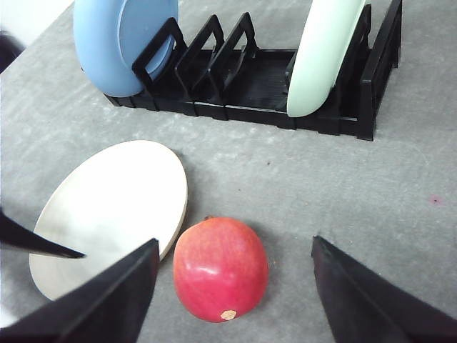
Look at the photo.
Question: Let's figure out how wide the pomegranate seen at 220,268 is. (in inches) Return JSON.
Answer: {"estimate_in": 2.9}

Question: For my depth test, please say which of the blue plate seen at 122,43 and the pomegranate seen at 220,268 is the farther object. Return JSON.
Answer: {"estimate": "blue plate"}

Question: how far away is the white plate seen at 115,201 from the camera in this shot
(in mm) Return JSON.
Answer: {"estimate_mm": 403}

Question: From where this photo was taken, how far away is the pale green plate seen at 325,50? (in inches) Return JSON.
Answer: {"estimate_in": 9.0}

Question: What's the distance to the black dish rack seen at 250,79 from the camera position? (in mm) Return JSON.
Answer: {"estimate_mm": 428}

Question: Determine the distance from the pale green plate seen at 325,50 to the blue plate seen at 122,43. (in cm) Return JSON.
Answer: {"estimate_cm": 25.9}

